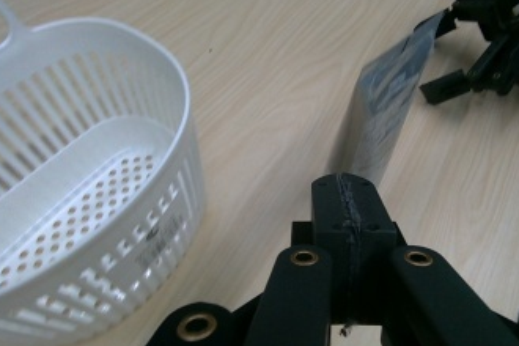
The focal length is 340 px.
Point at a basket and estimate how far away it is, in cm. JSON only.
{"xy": [90, 175], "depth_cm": 24.1}
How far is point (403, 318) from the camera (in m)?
0.07
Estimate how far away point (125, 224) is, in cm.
13.4
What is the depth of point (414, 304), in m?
0.06
